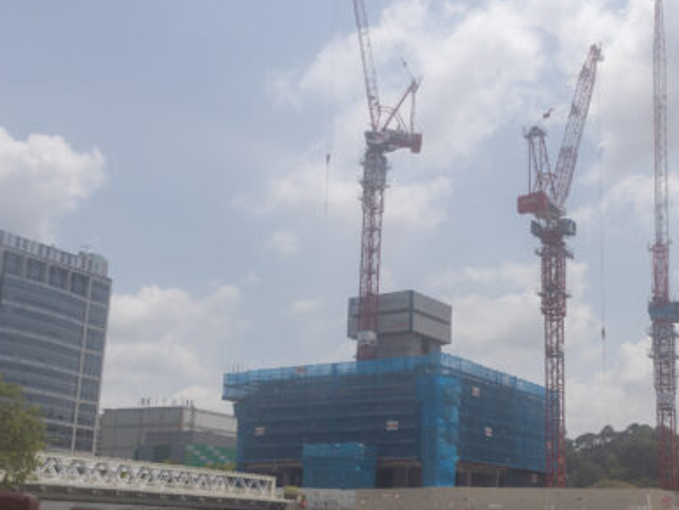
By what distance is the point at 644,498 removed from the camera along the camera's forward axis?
190ft

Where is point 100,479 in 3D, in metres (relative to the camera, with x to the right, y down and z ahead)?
(-15.55, 14.95, 57.07)

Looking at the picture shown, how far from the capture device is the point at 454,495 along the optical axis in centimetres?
6540

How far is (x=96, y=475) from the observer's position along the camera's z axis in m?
58.6

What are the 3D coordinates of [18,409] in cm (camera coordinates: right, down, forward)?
(-1846, 918, 5151)

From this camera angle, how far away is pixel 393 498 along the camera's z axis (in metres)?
69.2

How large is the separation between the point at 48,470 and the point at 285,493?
2800 centimetres

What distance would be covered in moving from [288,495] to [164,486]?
21102 millimetres

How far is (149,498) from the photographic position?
61.3 metres

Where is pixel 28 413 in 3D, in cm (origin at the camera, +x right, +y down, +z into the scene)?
(-1802, 946, 5186)

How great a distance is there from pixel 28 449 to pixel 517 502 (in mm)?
35055

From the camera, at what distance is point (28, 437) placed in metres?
48.9

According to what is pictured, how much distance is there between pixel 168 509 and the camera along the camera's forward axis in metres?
73.4

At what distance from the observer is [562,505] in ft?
199

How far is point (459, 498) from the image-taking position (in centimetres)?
6495
